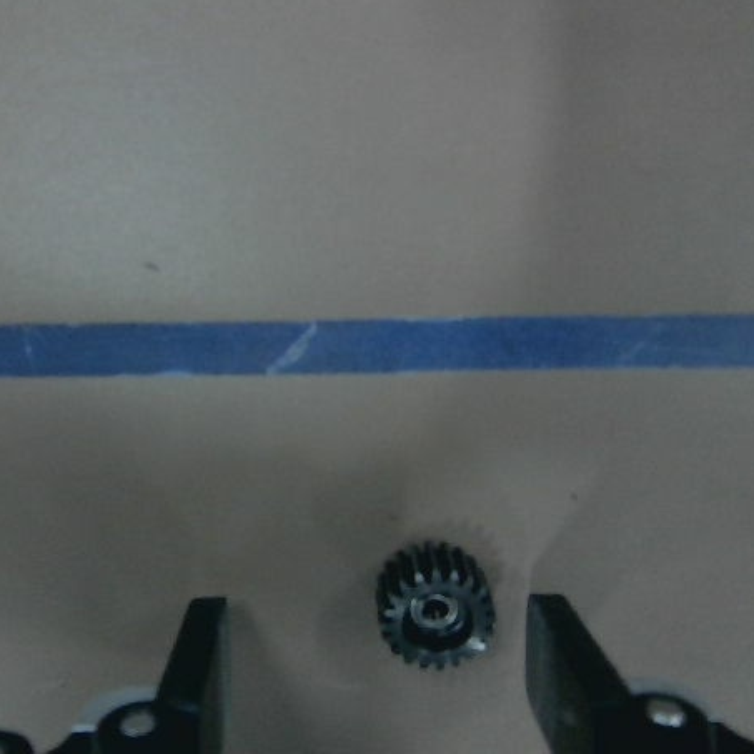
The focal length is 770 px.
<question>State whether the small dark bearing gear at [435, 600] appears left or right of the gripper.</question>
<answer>My answer: right.</answer>
